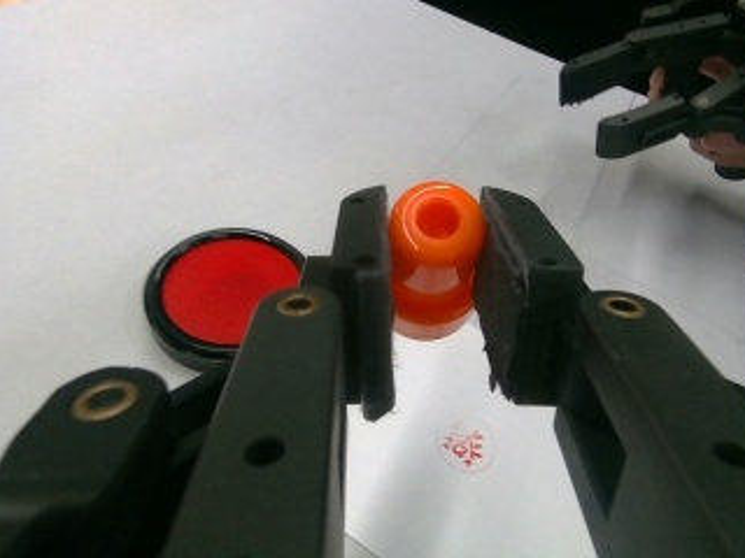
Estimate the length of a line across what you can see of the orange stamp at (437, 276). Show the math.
Actual span ~ 3.4 cm
Edges: (437, 182), (437, 338)
Span in pixels = 338 - 182 = 156 px
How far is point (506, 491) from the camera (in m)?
0.188
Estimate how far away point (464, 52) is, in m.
0.430
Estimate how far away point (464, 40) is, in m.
0.446
